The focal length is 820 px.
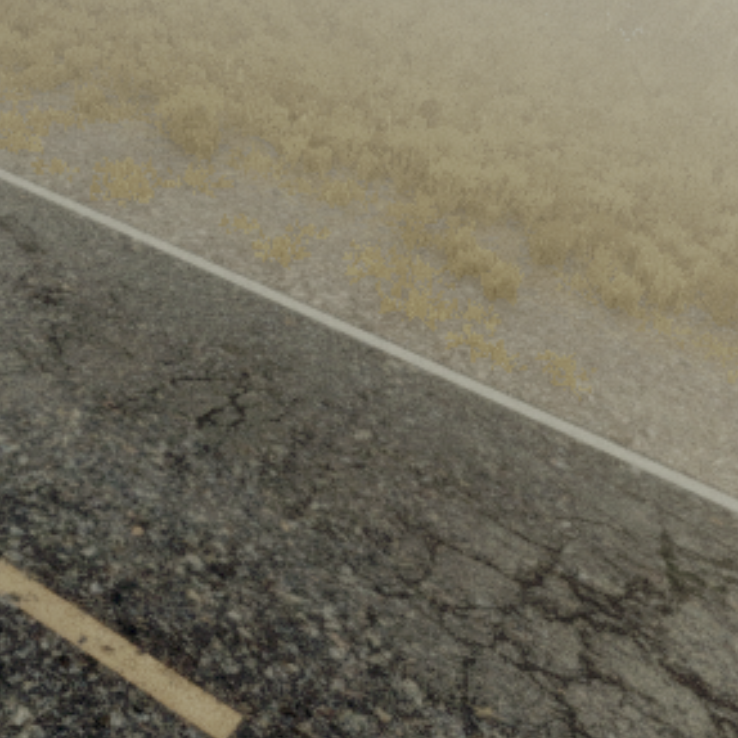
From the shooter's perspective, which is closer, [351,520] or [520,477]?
[351,520]

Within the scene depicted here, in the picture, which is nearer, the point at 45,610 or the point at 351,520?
the point at 45,610

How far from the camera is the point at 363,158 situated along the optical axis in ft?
33.6

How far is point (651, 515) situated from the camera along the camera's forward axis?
616 centimetres

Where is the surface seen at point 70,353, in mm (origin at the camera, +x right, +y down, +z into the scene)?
(-2365, -133, 6610)

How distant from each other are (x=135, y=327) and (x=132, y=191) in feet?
9.46

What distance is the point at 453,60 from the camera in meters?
14.3

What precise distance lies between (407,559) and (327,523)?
1.93ft

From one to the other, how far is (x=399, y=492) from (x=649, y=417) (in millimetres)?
2767

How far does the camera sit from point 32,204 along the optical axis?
845 centimetres

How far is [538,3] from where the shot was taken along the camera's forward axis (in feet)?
56.2

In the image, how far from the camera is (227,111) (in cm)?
1166

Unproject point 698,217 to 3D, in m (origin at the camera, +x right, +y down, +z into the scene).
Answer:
(4.25, -1.97, 10.44)

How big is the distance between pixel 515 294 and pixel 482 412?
203 cm

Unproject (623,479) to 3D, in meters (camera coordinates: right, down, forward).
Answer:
(2.01, 0.86, 6.45)

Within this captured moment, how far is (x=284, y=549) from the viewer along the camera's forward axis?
17.6 feet

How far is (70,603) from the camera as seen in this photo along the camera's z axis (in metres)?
4.86

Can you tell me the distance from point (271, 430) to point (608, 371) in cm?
347

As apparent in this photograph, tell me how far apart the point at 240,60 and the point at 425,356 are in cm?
761

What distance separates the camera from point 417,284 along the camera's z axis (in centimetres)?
862

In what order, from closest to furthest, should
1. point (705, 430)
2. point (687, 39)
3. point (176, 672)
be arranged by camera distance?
point (176, 672) → point (705, 430) → point (687, 39)

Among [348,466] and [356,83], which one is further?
[356,83]

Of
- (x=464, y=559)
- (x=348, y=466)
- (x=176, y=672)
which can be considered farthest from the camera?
(x=348, y=466)
